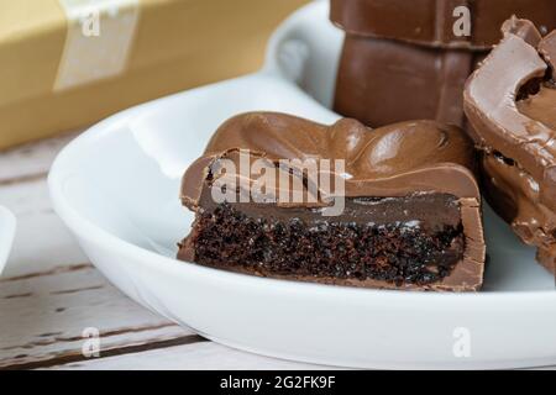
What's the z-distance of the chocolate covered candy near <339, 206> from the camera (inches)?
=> 10.2 inches
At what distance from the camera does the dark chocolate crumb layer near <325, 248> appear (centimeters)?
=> 26.2 centimeters
